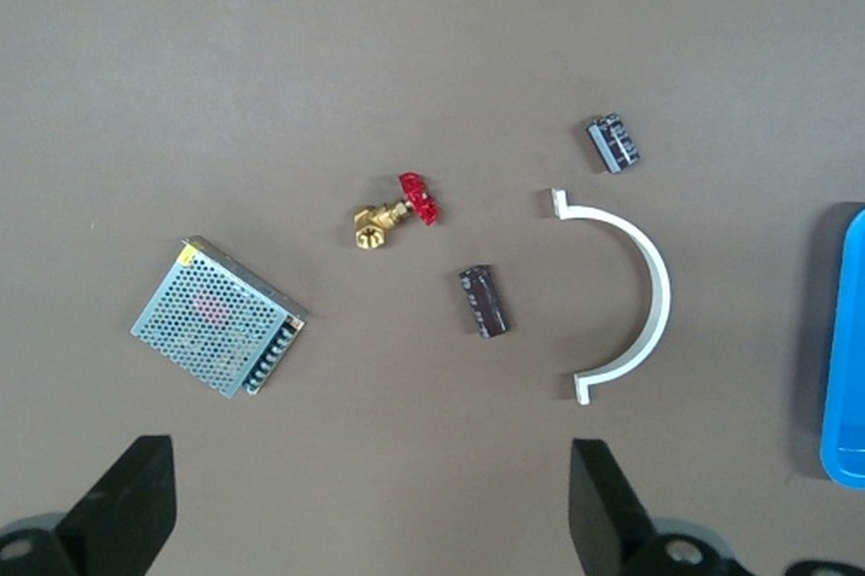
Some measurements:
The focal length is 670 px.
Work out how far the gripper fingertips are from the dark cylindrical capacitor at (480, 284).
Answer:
about 44.7cm
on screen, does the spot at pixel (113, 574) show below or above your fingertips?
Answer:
below
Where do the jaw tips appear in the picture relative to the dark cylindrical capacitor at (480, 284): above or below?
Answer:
below
